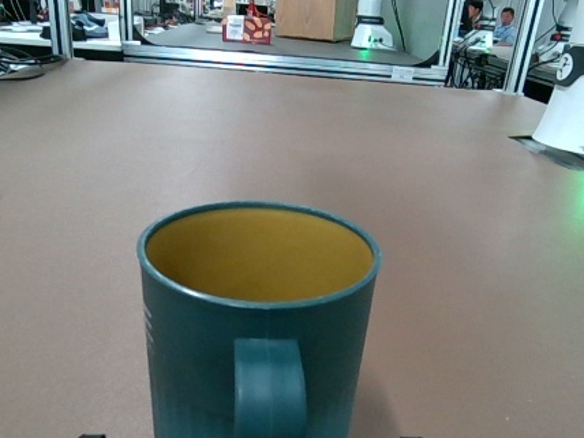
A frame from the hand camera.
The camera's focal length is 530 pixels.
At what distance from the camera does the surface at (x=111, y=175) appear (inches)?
21.0
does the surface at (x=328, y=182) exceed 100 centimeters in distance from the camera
no
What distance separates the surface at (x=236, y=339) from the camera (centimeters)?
14.2
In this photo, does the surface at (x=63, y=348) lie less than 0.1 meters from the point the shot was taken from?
no
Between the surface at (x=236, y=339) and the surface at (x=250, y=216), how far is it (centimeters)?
7.4
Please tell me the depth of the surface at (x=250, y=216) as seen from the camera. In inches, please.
8.2
